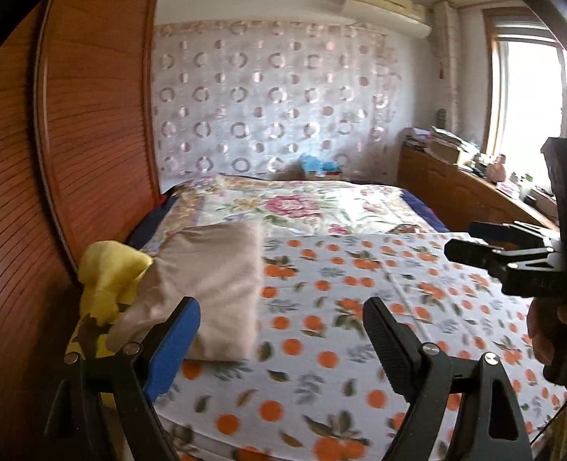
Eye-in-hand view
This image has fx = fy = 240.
farther from camera (the yellow cloth at pixel (106, 277) vs the folded beige garment at pixel (209, 284))	The yellow cloth
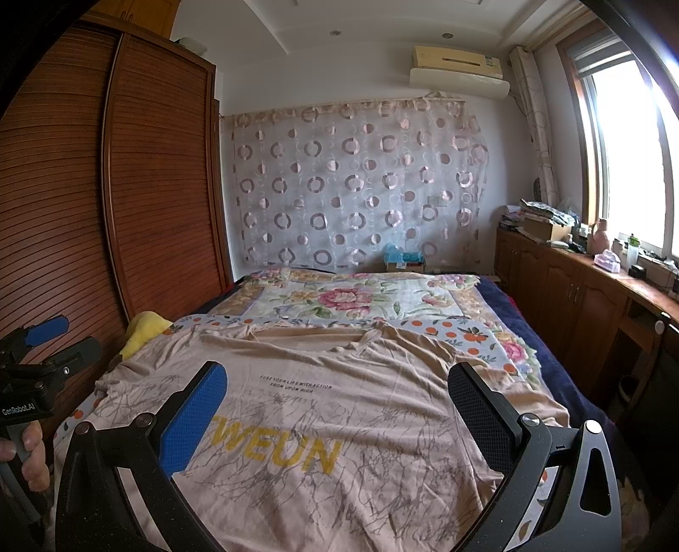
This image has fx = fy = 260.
farther from camera (the spot at (492, 454) vs the spot at (413, 210))	The spot at (413, 210)
